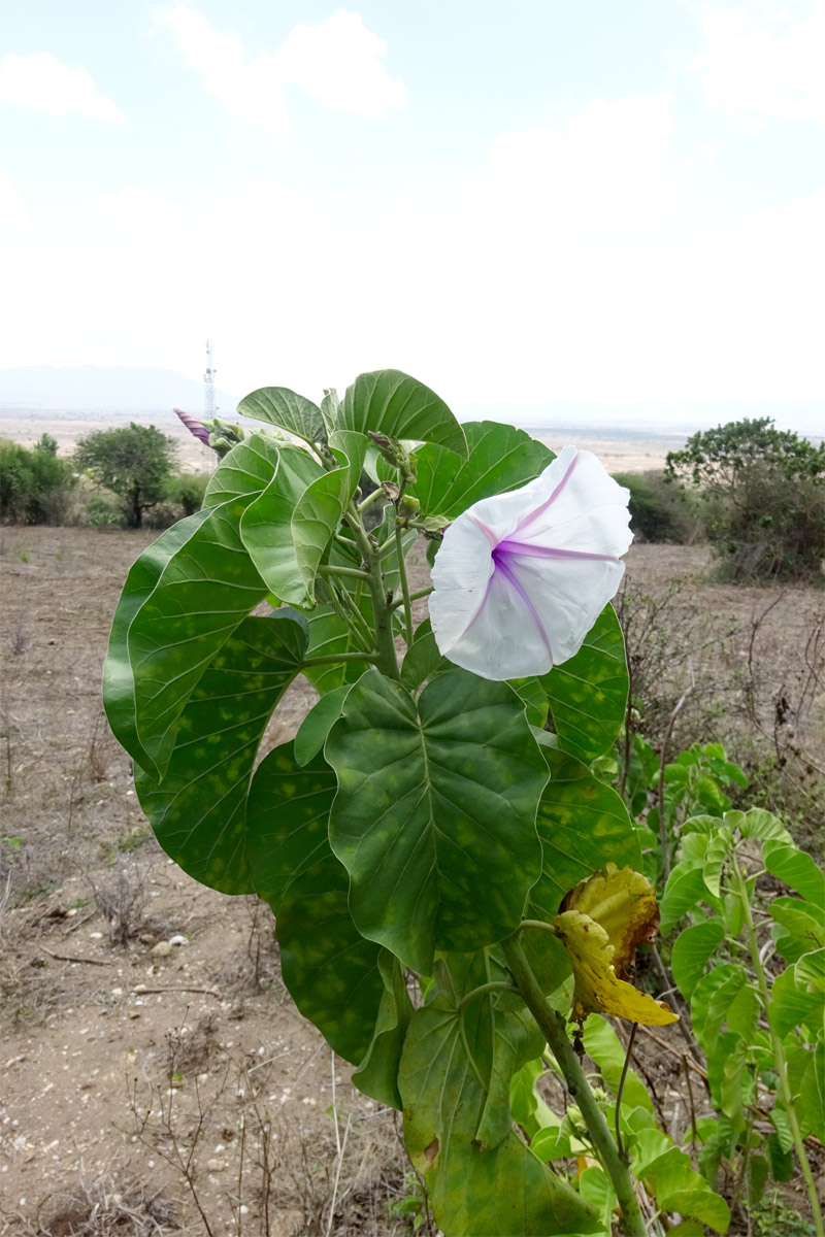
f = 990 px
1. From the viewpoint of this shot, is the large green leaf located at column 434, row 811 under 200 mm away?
no
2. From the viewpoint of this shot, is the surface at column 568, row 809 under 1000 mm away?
yes
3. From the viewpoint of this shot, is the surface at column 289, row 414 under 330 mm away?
no
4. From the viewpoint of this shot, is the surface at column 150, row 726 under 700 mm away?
yes
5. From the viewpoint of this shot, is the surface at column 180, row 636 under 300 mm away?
no
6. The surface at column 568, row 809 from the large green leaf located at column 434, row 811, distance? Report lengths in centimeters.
Estimated: 9.8 cm.
